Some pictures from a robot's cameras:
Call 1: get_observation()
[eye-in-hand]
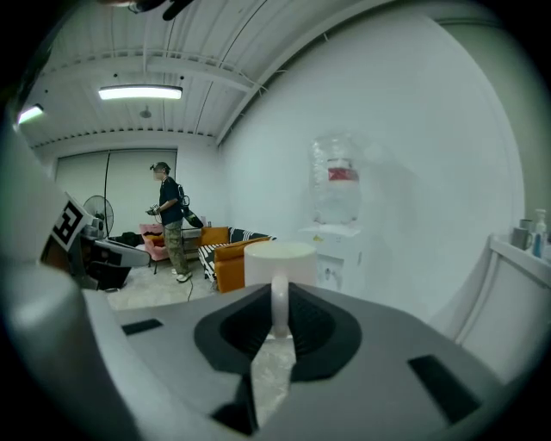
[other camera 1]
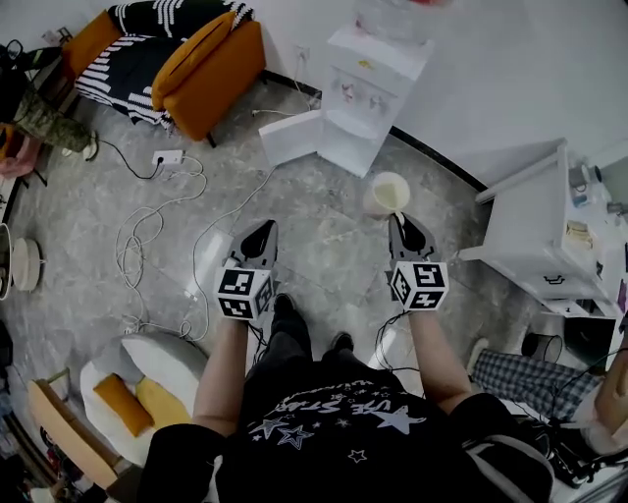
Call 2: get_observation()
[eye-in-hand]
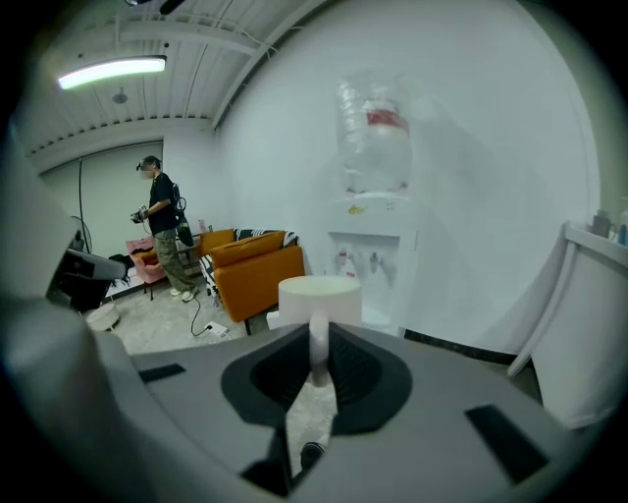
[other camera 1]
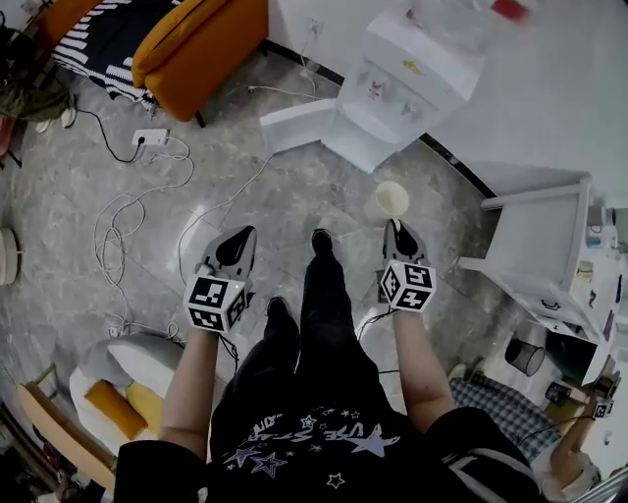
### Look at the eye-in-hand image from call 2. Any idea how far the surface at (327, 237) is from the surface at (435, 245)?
They're about 0.50 m apart.

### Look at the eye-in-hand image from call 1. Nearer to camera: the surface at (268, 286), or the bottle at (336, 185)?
The nearer one is the surface at (268, 286).

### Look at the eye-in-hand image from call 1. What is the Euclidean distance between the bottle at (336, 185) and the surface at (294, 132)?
Close to 0.88 m.

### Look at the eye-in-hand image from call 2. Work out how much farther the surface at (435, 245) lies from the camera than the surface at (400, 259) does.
0.20 m farther.

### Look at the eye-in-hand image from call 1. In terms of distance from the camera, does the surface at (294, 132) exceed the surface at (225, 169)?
Nope.

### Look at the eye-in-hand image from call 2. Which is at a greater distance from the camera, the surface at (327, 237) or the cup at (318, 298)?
Probably the surface at (327, 237).

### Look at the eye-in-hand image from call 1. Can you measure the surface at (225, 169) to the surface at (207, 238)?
Close to 1.54 m.

